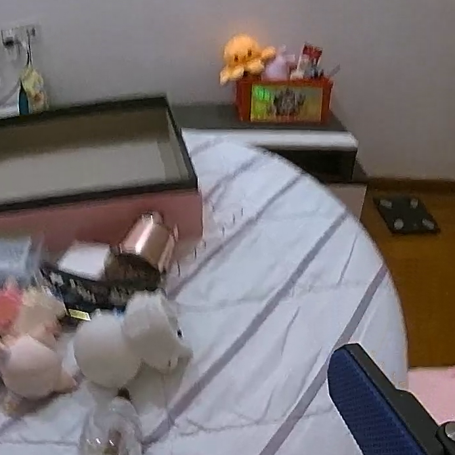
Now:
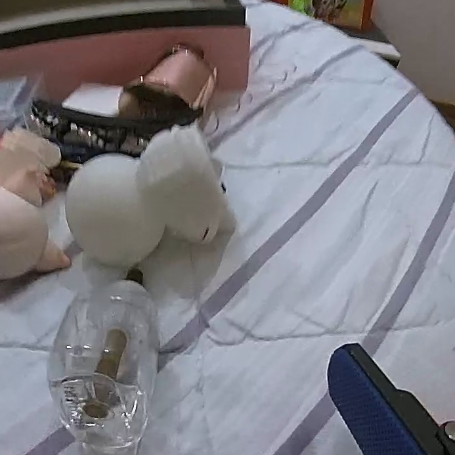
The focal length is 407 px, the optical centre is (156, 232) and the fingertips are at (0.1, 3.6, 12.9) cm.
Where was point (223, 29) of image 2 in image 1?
[180, 196]
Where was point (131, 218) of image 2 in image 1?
[120, 358]
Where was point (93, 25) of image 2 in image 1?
[80, 197]
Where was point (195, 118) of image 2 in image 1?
[160, 281]
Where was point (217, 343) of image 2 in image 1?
[181, 434]
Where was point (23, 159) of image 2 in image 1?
[40, 314]
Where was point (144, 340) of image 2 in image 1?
[132, 435]
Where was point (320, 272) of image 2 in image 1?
[251, 382]
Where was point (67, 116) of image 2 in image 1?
[67, 277]
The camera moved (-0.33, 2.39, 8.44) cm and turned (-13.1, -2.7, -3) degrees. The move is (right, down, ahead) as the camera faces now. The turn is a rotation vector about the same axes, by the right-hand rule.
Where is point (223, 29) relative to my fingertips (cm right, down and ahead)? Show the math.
Same point in image 1: (180, 196)
Lens distortion: too large to triangulate
Estimated depth ~ 22.9 cm
Right of the camera ~ 4.2 cm
Down from the camera ~ -12.7 cm
From the fingertips = (right, down, depth) - fingertips = (4.2, -12.7, 22.9) - (0.1, 3.6, 12.9) = (4.1, -16.3, 10.0) cm
Would closing now pinch that exact spot? no
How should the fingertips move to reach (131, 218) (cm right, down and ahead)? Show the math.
Same point in image 1: (120, 358)
Lens distortion: too large to triangulate
Estimated depth ~ 15.8 cm
Right of the camera = (x - centre x) * depth / focal length = (131 - 156) * 15.8 / 407 = -1.0 cm
Down from the camera = (y - centre y) * depth / focal length = (218 - 232) * 15.8 / 407 = -0.5 cm
From the fingertips = (right, down, depth) - fingertips = (-1.0, -0.5, 15.8) - (0.1, 3.6, 12.9) = (-1.1, -4.1, 2.9) cm
Would closing now pinch that exact spot? no
